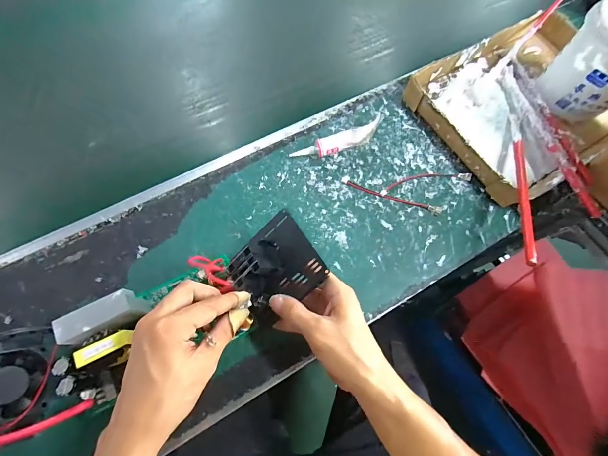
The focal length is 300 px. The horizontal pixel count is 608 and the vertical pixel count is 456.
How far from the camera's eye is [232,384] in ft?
1.070

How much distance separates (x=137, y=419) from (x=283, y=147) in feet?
1.121

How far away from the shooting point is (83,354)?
0.282 meters

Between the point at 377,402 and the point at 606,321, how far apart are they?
85.3cm

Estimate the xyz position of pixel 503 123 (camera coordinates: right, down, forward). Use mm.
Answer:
(305, -159, 464)

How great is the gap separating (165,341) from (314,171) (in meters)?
0.276

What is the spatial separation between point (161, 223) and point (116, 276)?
0.080 meters

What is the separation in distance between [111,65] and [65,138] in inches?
17.67

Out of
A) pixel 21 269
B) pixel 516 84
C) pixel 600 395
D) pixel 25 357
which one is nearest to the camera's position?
pixel 25 357

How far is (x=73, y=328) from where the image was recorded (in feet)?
0.946

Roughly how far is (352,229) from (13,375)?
14.53 inches

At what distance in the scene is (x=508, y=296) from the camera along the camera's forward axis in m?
0.760

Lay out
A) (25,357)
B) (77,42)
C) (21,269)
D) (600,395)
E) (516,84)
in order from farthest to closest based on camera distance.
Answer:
(77,42) > (600,395) > (516,84) > (21,269) > (25,357)

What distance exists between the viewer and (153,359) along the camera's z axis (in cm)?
23.0

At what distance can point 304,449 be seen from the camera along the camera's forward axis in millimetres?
420

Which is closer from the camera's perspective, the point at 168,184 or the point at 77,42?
the point at 168,184

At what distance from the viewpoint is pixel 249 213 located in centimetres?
39.5

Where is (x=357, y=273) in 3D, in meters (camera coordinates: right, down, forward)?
(0.065, 0.055, 0.371)

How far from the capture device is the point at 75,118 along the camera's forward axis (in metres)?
1.226

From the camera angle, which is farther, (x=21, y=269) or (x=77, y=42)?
(x=77, y=42)

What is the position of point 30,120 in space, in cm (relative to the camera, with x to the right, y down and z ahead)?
(-110.7, -43.6, 122.9)

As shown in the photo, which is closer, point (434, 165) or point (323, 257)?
point (323, 257)

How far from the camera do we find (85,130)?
4.271 feet
